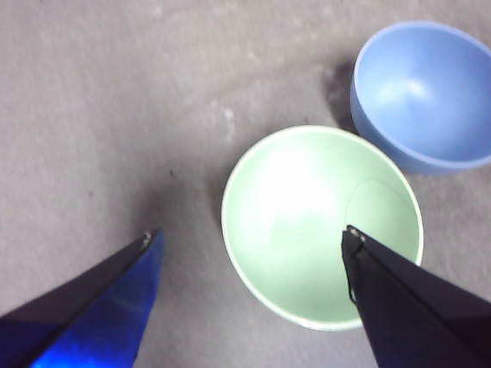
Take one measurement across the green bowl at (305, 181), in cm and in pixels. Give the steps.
Real span ≈ 15.0 cm
Edges: (252, 291), (384, 154)
Span in the image = √((384 - 252)² + (291 - 154)²) = 190 px
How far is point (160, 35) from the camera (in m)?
0.449
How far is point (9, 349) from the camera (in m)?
0.061
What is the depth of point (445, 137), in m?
0.392
